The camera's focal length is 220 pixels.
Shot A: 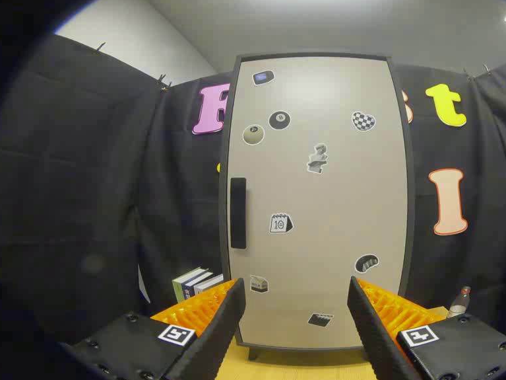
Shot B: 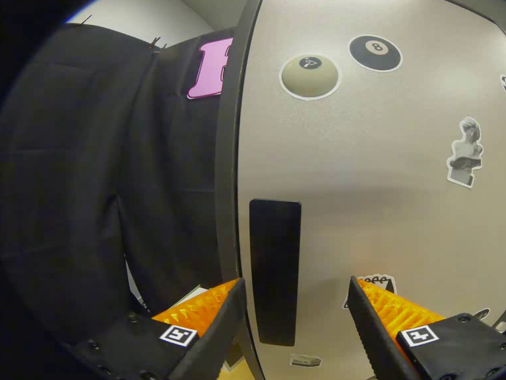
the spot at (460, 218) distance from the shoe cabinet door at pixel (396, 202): 7 cm
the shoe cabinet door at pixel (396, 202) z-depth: 12 cm
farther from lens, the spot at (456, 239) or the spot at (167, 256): the spot at (167, 256)
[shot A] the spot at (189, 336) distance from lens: 6 cm
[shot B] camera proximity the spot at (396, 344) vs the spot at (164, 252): the spot at (396, 344)
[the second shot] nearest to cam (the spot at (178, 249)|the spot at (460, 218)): the spot at (460, 218)
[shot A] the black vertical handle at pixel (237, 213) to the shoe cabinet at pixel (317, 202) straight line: 15 cm
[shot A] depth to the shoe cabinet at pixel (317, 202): 38 cm
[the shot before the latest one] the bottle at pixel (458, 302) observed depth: 36 cm
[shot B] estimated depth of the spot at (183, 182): 67 cm
